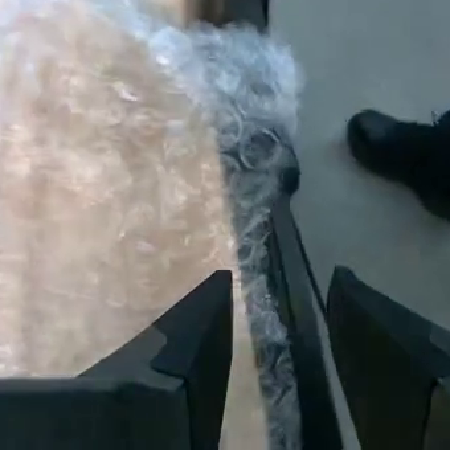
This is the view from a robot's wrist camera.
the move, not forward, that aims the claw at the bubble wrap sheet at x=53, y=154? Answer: Left 8 centimetres / up 2 centimetres
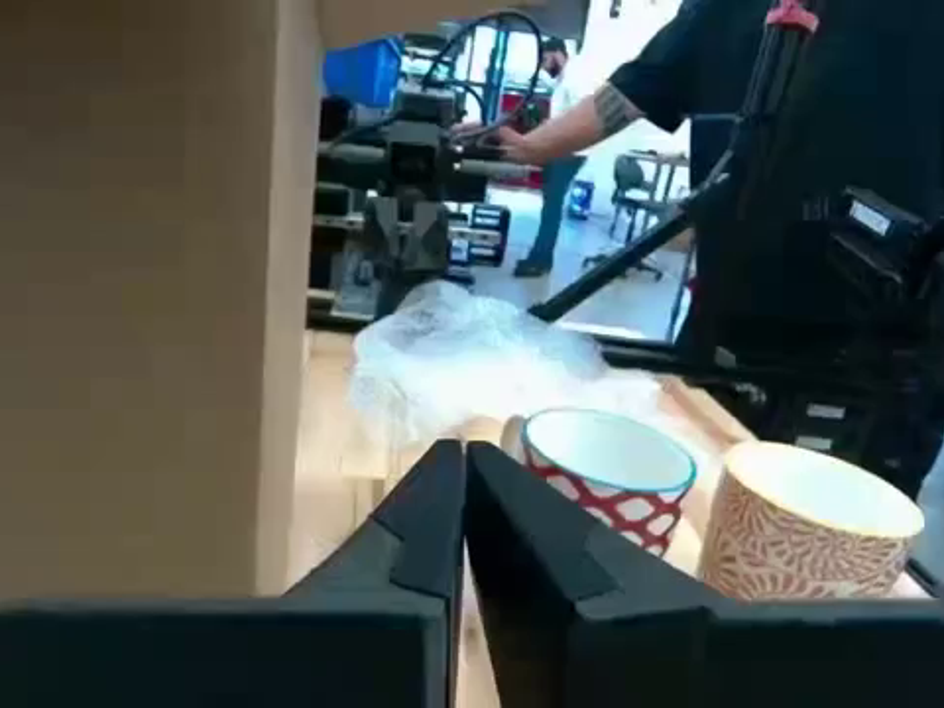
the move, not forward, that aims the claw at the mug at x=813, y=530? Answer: Right 16 centimetres / down 10 centimetres
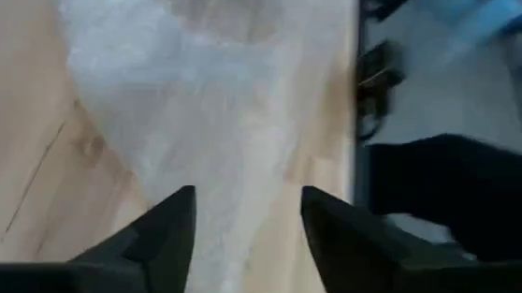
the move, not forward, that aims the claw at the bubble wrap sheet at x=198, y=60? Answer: Left 4 centimetres / up 4 centimetres
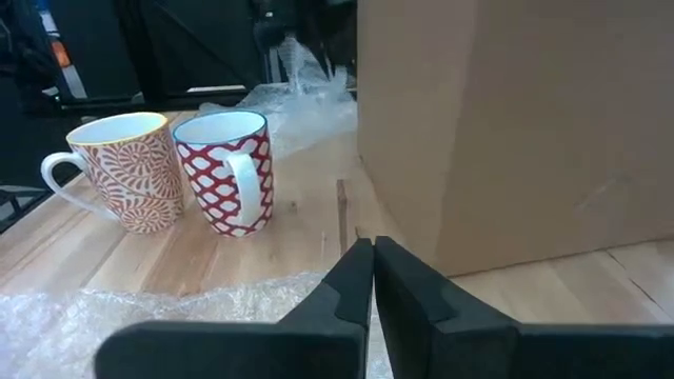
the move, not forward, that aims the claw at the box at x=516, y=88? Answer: Right 9 centimetres / up 4 centimetres
